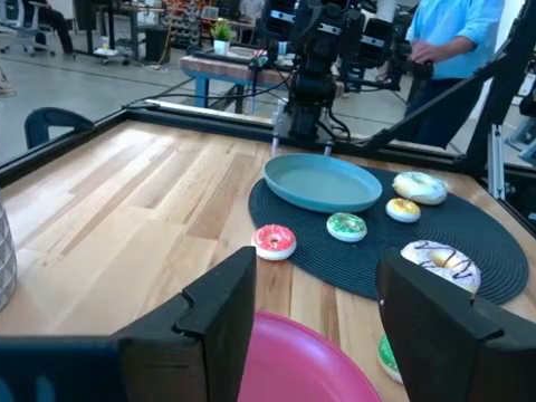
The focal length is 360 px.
<question>How far does the camera sit from the magenta plate at <300, 370>? (Unit: cm)</question>
<answer>26.8</answer>
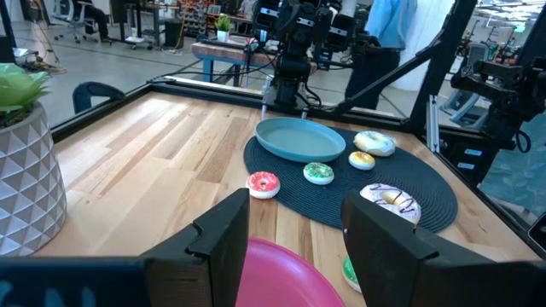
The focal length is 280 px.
<question>How far does the camera sit from the magenta plate at <283, 282>? (Unit: cm)</question>
<answer>26.8</answer>
